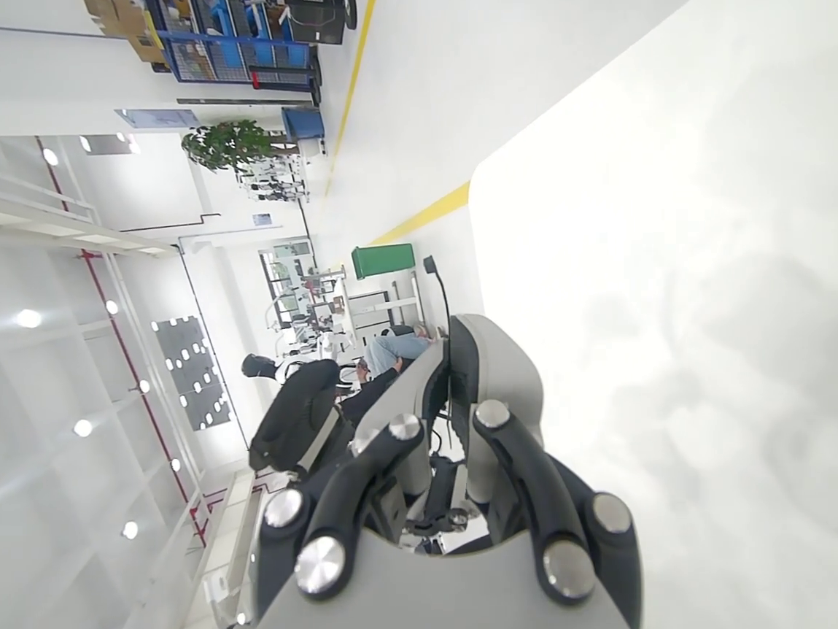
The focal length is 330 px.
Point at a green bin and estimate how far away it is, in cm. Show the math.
Position in the image: (375, 260)
Edge pixels: (354, 264), (413, 251)
Size in the image = sqrt((413 - 354)^2 + (264 - 251)^2) = 60 px
True size ≈ 46.5 cm
Distance = focal length * true size / size in the image = 330 * 46.5 / 60 = 255.8 cm
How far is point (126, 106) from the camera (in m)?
3.507
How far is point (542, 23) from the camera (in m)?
1.092
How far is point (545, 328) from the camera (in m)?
0.377
